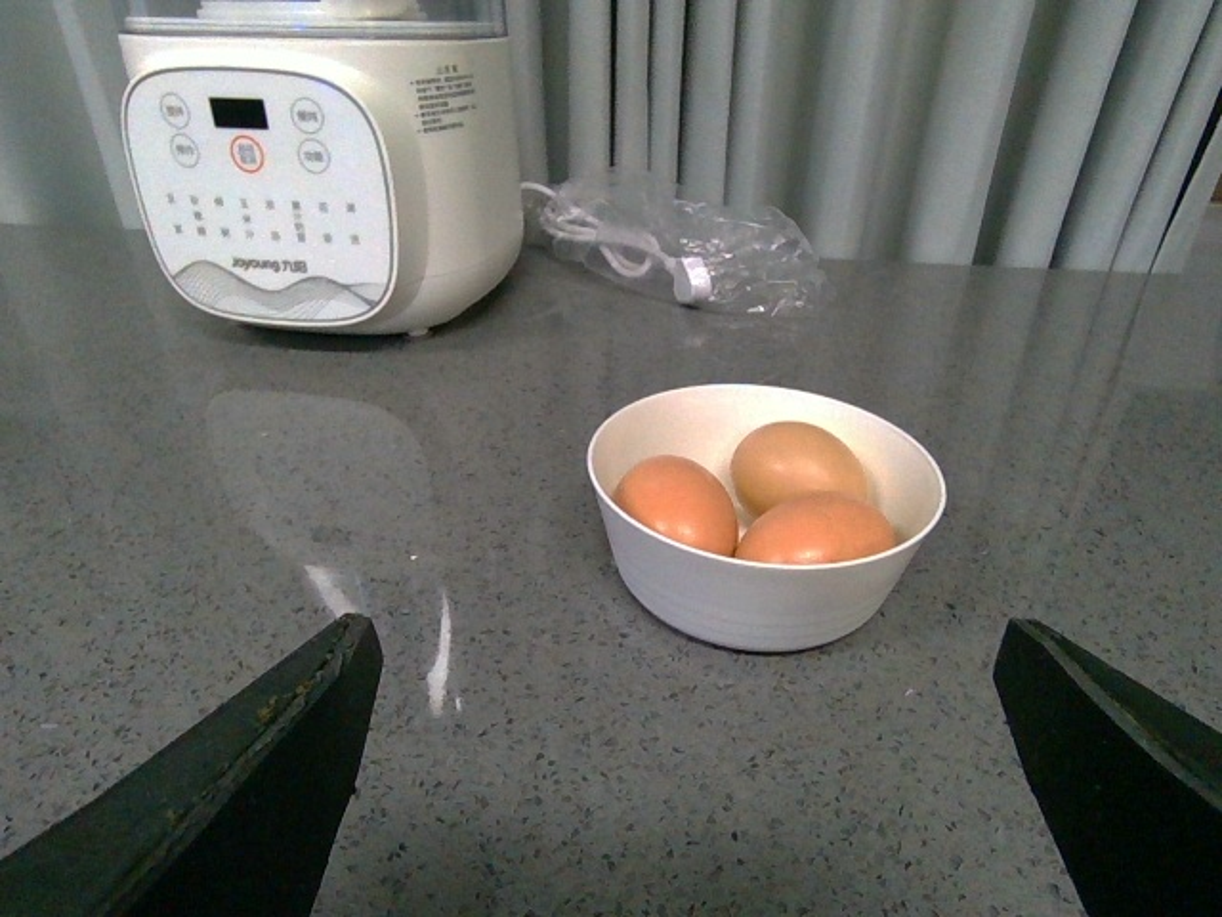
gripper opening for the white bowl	10 cm.
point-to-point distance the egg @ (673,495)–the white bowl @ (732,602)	4 cm.
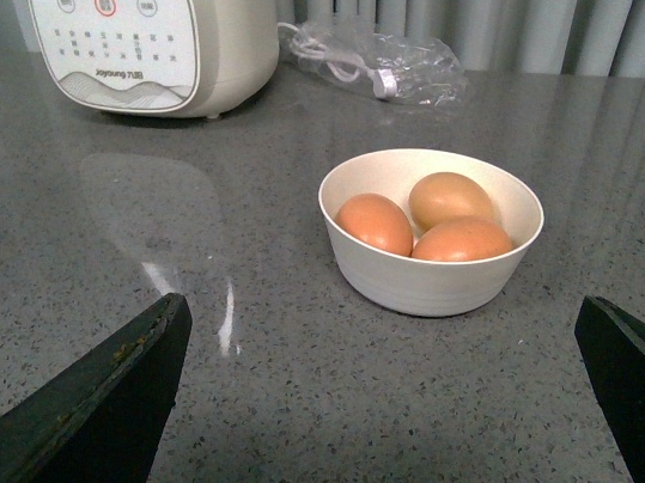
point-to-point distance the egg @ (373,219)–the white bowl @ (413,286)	4 cm.
